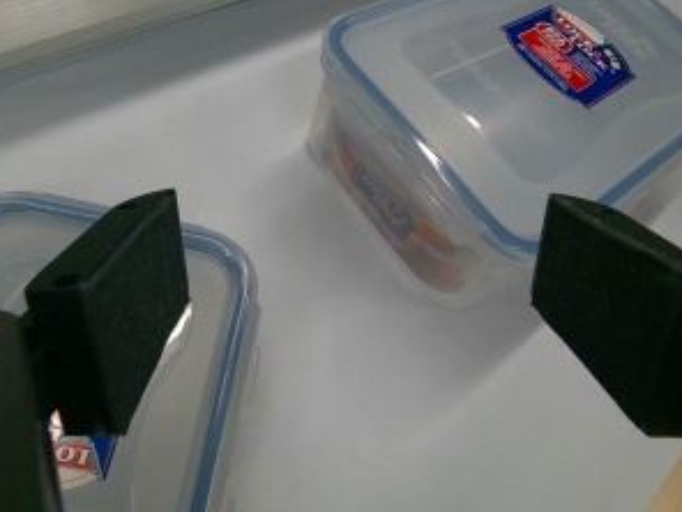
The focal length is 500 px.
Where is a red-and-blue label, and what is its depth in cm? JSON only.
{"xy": [563, 47], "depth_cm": 21.9}
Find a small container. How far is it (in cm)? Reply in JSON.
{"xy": [521, 84], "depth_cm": 20.0}
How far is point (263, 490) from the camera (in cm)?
17.2
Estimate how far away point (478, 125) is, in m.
0.186
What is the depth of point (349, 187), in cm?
23.4
